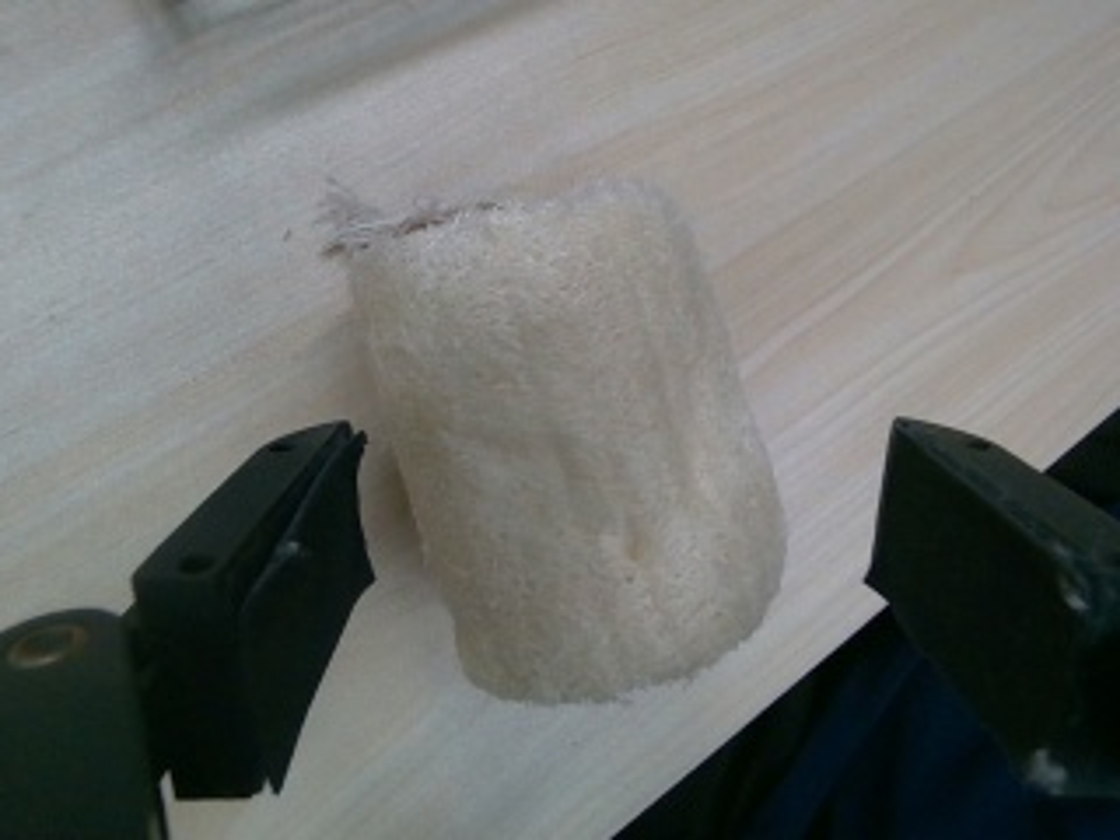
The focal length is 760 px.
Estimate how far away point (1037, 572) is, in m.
0.069
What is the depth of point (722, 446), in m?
0.121
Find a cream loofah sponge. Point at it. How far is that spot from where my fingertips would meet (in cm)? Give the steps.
Where the fingertips would meet: pixel (611, 470), depth ≈ 11.4 cm
Cream loofah sponge: pixel (586, 456), depth ≈ 11.3 cm
Ahead = object depth - fingertip depth = 11.3 - 11.4 = -0.1 cm
Right of the fingertips ≈ -0.4 cm
Down from the fingertips ≈ -0.2 cm
Distance = √(ahead² + right² + down²) = √((-0.1)² + (-0.4)² + (-0.2)²) = 0.5 cm
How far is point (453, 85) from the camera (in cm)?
15.9
